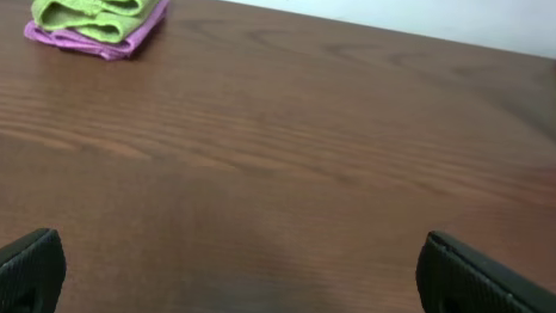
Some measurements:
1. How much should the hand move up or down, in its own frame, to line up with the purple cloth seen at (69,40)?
down: 3.7 centimeters
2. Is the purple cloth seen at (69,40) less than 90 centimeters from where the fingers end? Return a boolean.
true
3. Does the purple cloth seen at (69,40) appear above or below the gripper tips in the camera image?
above
